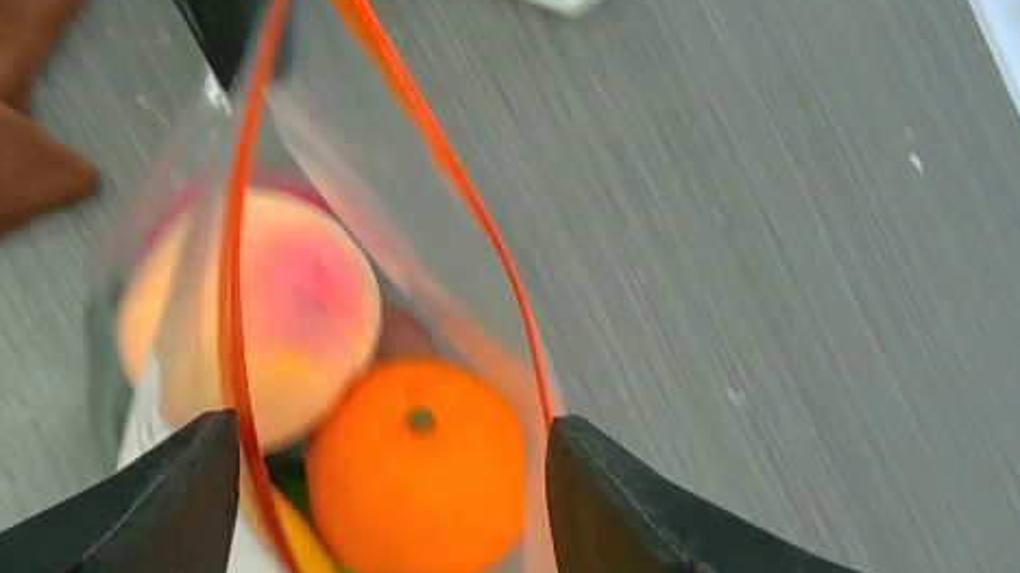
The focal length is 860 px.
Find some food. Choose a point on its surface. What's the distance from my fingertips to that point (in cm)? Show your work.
Where the fingertips would meet: at (389, 430), depth ≈ 14.9 cm
Food: at (417, 465), depth ≈ 25.9 cm
Ahead = object depth - fingertip depth = 25.9 - 14.9 = 11.0 cm
Right of the fingertips ≈ 0.7 cm
Down from the fingertips ≈ 2.4 cm
Straight-line distance = sqrt(ahead^2 + right^2 + down^2) = sqrt(11.0^2 + 0.7^2 + 2.4^2) = 11.3 cm
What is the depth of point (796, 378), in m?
0.489
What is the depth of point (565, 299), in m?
0.446
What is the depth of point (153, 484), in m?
0.108
